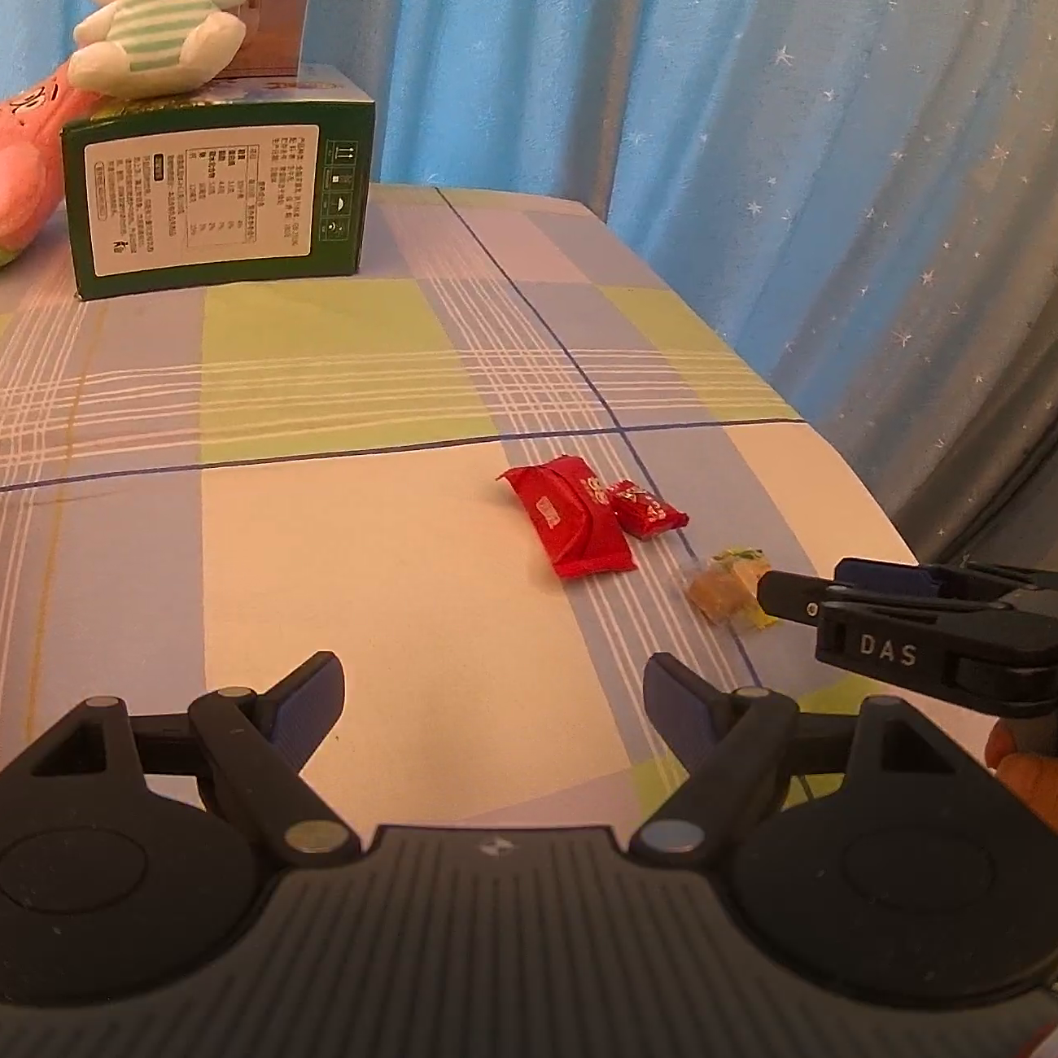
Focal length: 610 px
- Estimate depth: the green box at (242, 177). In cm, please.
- The depth is 31.2 cm.
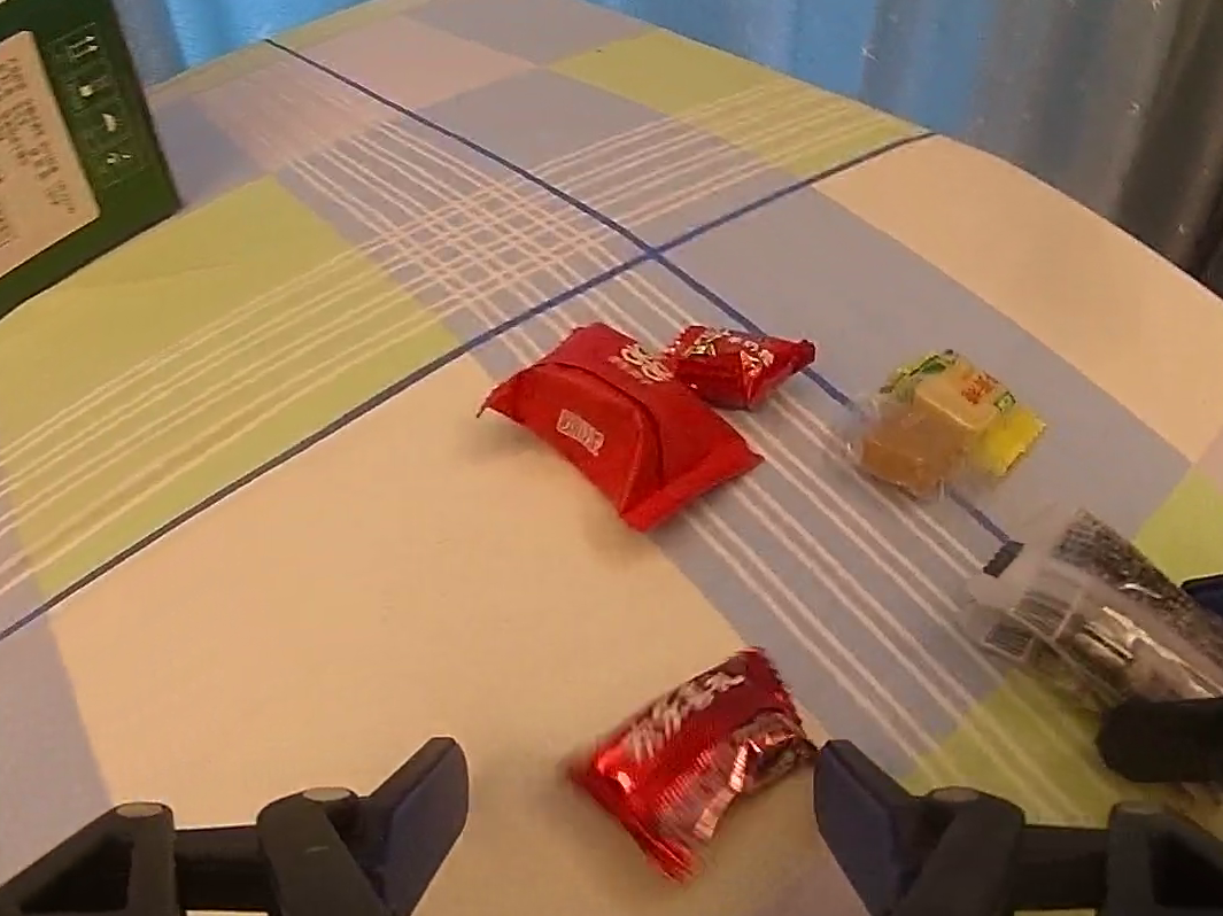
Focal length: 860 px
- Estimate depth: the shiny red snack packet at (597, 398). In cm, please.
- The depth is 20.7 cm.
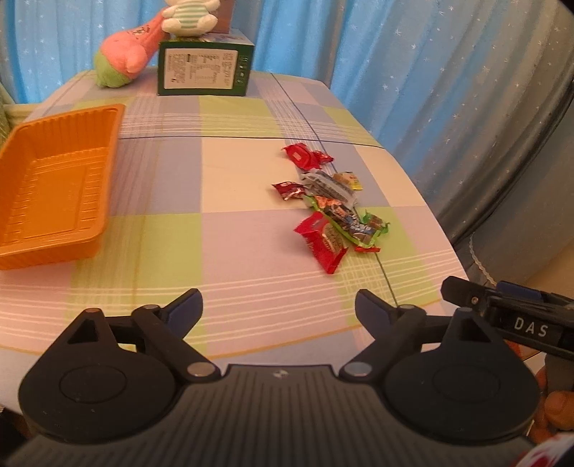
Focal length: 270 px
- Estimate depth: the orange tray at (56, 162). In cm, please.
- The depth is 30.6 cm.
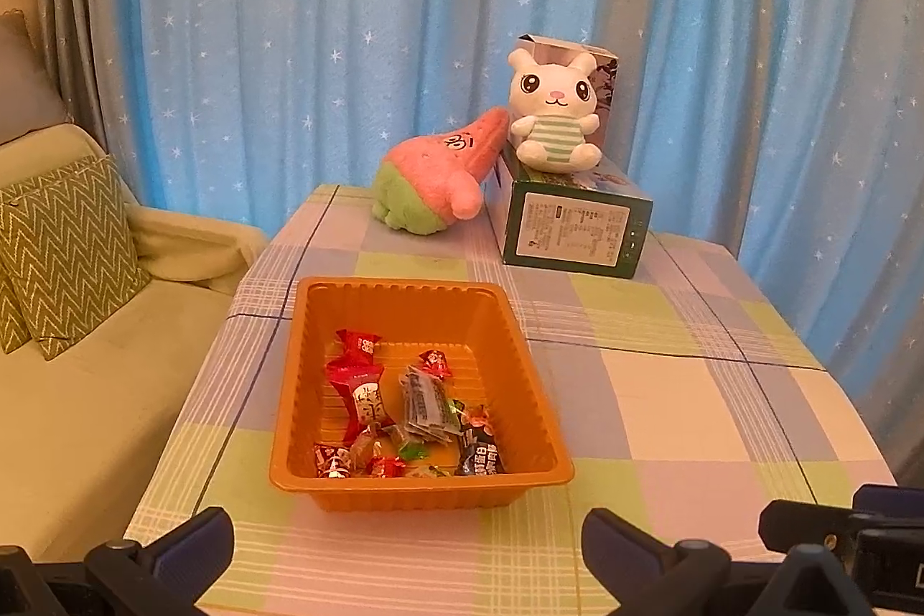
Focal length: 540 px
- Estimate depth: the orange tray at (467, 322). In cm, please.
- The depth is 56.6 cm.
